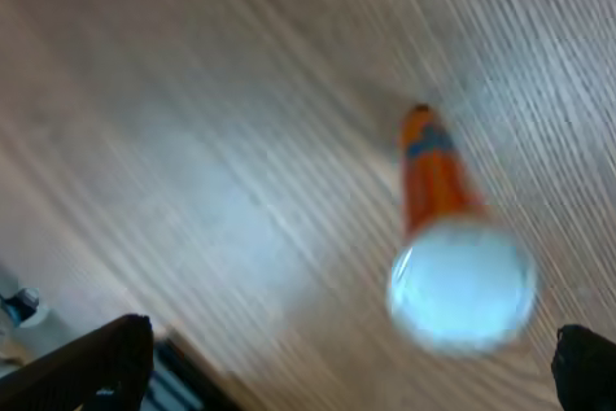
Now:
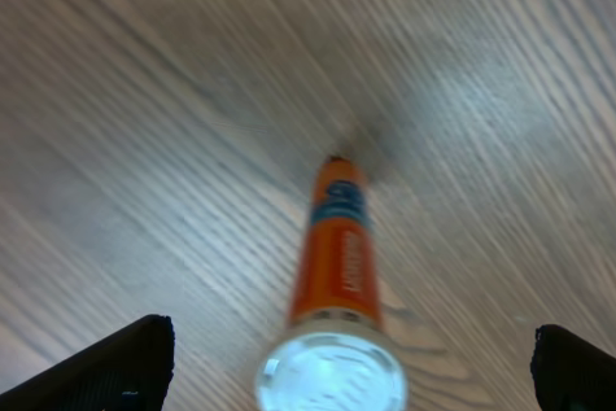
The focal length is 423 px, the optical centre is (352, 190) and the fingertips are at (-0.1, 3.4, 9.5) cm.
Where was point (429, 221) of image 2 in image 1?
[507, 181]
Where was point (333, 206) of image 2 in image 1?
[431, 142]
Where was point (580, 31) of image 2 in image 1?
out of view
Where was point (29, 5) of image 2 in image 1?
out of view
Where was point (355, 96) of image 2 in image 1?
[453, 45]
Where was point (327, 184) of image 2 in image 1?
[419, 127]
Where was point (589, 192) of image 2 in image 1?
out of view
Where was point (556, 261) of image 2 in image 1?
out of view
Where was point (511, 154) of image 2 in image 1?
[602, 120]
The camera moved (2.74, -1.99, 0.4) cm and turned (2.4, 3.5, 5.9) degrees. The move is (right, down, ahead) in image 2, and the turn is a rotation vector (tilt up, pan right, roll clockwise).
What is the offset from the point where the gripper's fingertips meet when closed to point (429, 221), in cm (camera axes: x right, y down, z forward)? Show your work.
Match in image 1: (507, 181)
Lens distortion: small
Without the rotation = (507, 181) rotated by (-2.4, -3.5, -5.9) degrees = (477, 184)
Parallax in x = 477 - 429 = 48 px
Pixels from centre = 477 - 352 = 125 px
Depth = (focal length × move right - pixels from centre × move ahead) / parallax = (423 × 2.74 - 125 × 0.4) / 48 = (1159.02 - 50) / 48 = 1109.02 / 48 = 23.1 cm
Right of the camera = (x - centre x) × depth / focal length = (429 - 352) × 23.1 / 423 = 4.2 cm
Down from the camera = (y - centre y) × depth / focal length = (221 - 190) × 23.1 / 423 = 1.7 cm
Offset = (right, down, depth) - fingertips = (4.2, 1.7, 23.1) - (-0.1, 3.4, 9.5) = (4.3, -1.7, 13.6) cm
Between the fingers? no
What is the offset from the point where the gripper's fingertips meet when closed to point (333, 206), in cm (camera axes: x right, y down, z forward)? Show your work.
Match in image 1: (431, 142)
Lens distortion: small
Without the rotation = (431, 142) rotated by (-2.4, -3.5, -5.9) degrees = (400, 154)
Parallax in x = 400 - 333 = 67 px
Pixels from centre = 400 - 352 = 48 px
Depth = (focal length × move right - pixels from centre × move ahead) / parallax = (423 × 2.74 - 48 × 0.4) / 67 = (1159.02 - 19.2) / 67 = 1139.82 / 67 = 17.0 cm
Right of the camera = (x - centre x) × depth / focal length = (333 - 352) × 17.0 / 423 = -0.8 cm
Down from the camera = (y - centre y) × depth / focal length = (206 - 190) × 17.0 / 423 = 0.6 cm
Offset = (right, down, depth) - fingertips = (-0.8, 0.6, 17.0) - (-0.1, 3.4, 9.5) = (-0.7, -2.8, 7.5) cm
Between the fingers? no
